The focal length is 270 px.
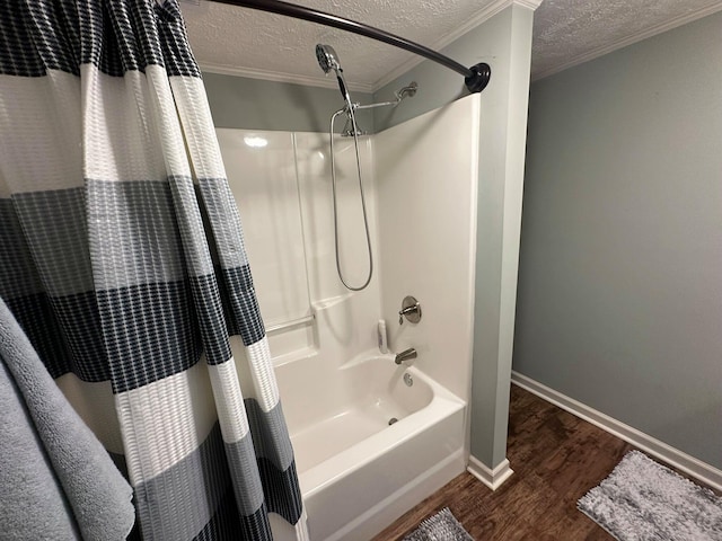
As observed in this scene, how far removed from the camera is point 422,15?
1055 millimetres

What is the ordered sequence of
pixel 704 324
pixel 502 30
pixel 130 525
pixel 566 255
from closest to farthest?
pixel 130 525 → pixel 502 30 → pixel 704 324 → pixel 566 255

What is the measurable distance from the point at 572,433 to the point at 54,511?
2.26m

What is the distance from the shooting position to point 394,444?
1.18m

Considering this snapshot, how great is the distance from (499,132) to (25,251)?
141 centimetres

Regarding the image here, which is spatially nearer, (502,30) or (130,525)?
(130,525)

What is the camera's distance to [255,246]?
1.55 metres

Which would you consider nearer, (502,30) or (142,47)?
(142,47)

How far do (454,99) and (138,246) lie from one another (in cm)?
131

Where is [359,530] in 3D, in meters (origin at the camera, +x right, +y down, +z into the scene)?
(-0.01, 1.11, 1.17)

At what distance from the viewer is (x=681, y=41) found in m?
1.20

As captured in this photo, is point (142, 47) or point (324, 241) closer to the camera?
point (142, 47)

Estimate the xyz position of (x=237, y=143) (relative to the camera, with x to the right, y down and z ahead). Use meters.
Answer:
(-0.65, -0.67, 1.44)

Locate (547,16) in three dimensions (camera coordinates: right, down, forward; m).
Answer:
(0.77, -1.05, 1.13)

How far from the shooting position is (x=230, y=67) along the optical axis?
1355mm

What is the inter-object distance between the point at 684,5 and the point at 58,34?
203 cm

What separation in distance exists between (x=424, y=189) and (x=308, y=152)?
717 millimetres

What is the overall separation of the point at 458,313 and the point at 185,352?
3.87 feet

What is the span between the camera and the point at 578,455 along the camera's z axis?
1533 mm

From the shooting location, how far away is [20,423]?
1.18 ft

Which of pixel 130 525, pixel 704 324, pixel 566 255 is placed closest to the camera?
pixel 130 525

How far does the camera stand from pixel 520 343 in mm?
2104

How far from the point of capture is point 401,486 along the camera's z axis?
126cm
